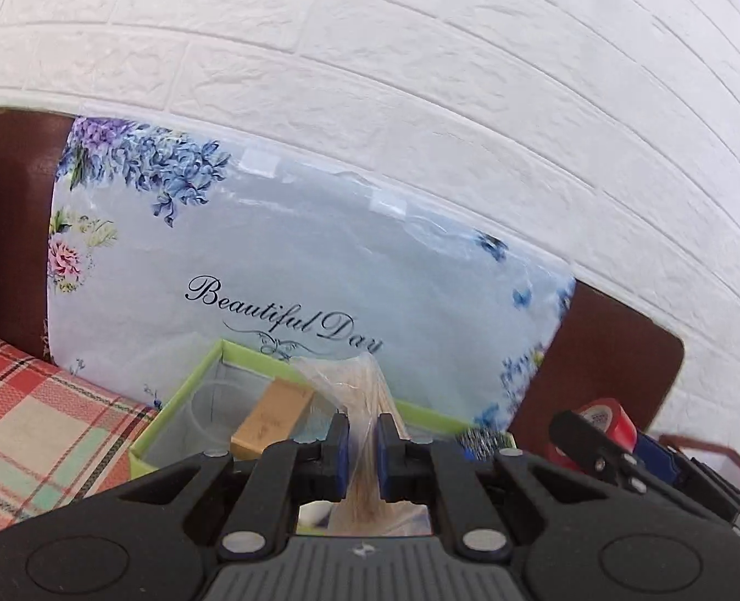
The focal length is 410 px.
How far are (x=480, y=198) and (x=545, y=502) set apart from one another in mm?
308

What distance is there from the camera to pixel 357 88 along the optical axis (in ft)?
1.001

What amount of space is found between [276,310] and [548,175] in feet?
0.885

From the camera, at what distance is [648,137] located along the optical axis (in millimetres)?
324

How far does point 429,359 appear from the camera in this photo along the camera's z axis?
356 mm

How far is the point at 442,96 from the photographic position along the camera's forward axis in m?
0.310

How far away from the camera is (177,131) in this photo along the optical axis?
0.292 m

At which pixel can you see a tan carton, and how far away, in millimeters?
(273,416), 250 millimeters

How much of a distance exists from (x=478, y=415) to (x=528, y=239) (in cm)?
17.4

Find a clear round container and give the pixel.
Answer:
(215,408)

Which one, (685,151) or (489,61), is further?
(685,151)

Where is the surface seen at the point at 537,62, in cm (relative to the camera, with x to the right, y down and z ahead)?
(15.1, -21.6, 30.1)

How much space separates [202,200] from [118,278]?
0.107m

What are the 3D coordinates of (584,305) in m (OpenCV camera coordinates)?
(0.205, 0.002, 0.353)

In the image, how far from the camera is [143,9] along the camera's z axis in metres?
0.260

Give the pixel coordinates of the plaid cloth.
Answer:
[12,435]

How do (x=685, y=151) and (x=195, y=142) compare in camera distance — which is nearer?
(x=195, y=142)

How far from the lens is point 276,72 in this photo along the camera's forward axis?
296 millimetres

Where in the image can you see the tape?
(602,424)

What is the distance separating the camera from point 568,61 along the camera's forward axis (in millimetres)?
300

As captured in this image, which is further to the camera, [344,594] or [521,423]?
[521,423]

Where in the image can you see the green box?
(171, 408)
